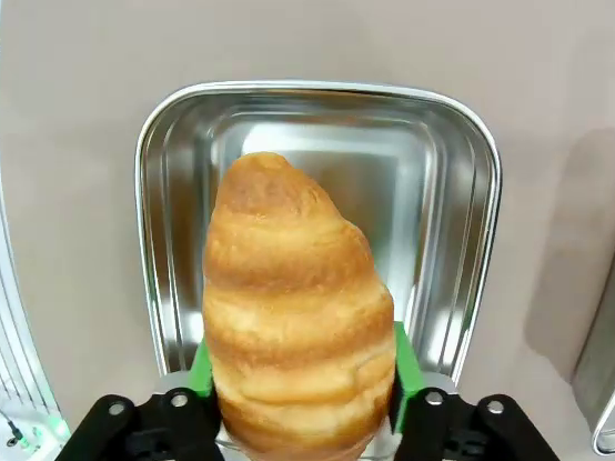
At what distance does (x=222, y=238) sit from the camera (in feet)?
0.334

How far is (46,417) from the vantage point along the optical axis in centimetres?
46.2

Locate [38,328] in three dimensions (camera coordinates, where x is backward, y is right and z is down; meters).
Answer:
(-0.237, -0.193, 0.070)

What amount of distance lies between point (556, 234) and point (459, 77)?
96mm

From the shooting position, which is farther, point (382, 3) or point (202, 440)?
point (382, 3)

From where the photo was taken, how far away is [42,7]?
0.550 feet

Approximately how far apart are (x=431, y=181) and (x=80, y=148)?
0.600 feet

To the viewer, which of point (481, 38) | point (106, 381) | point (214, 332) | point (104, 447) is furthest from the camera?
point (106, 381)

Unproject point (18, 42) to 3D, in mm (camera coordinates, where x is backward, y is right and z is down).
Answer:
(-175, -172, -112)

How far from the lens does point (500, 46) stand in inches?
6.20

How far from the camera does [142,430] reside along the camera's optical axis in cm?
8.8

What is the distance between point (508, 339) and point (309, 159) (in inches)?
5.92

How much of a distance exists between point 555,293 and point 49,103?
0.304 metres

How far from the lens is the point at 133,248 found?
0.682ft

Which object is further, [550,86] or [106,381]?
[106,381]

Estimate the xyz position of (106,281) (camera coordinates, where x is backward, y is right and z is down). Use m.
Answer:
(-0.217, -0.120, 0.030)

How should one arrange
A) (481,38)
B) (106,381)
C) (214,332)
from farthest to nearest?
1. (106,381)
2. (481,38)
3. (214,332)

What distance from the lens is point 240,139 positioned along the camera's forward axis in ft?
0.584

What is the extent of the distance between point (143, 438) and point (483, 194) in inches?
5.11

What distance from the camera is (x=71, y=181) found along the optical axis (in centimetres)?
19.9

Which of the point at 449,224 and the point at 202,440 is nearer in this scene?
the point at 202,440

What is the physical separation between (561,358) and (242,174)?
0.730 feet

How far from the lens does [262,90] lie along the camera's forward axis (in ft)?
0.410
